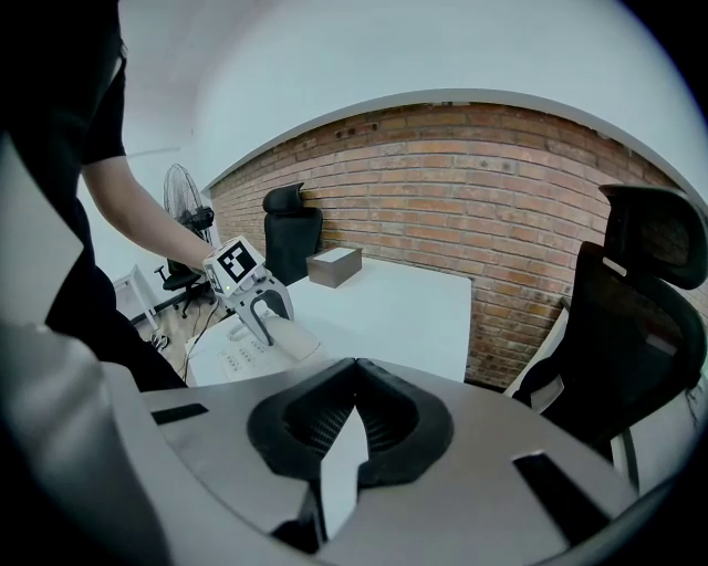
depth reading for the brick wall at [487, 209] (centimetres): 52
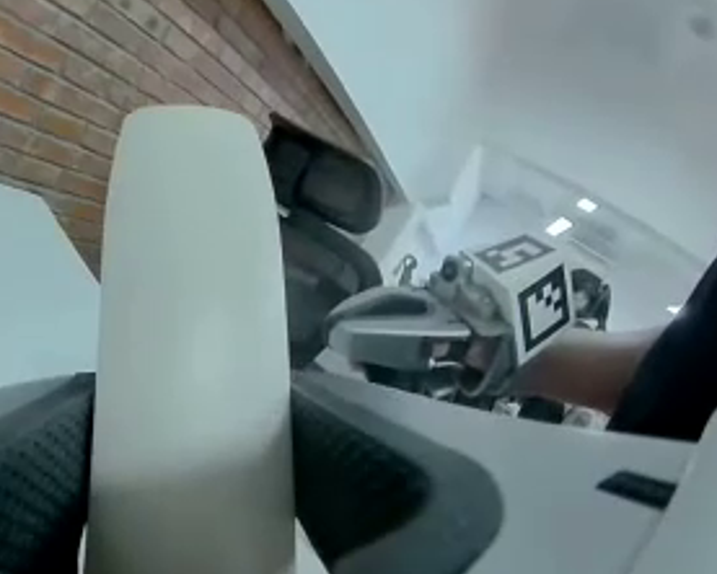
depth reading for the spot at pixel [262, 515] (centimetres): 9
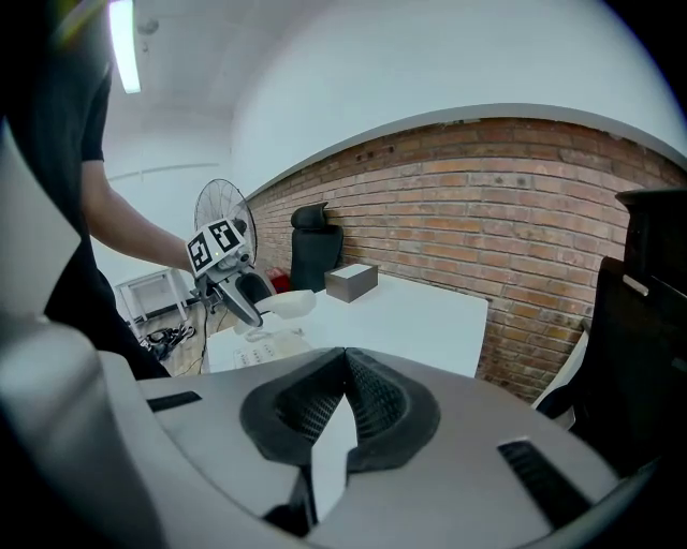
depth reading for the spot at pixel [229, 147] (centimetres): 204
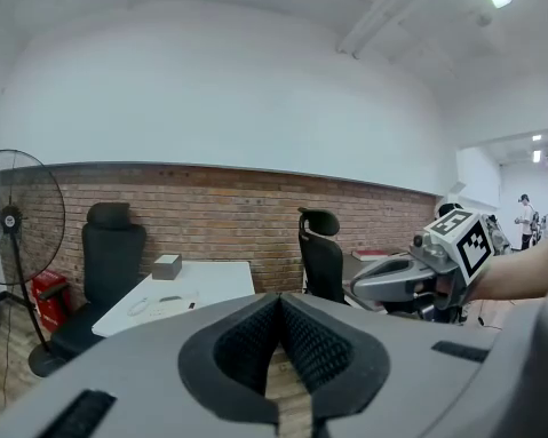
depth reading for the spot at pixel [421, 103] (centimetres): 158
